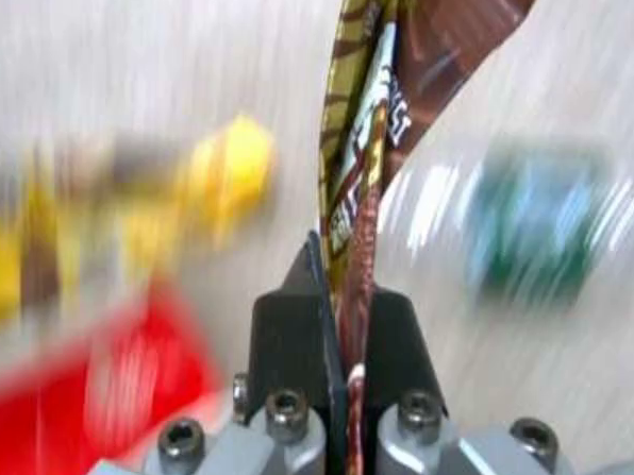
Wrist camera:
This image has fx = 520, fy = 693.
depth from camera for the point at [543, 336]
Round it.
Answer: 10 inches
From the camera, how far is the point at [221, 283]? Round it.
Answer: 11 inches
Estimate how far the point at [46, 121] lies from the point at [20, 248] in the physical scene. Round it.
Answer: 4 inches
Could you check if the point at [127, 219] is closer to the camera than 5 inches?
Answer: no
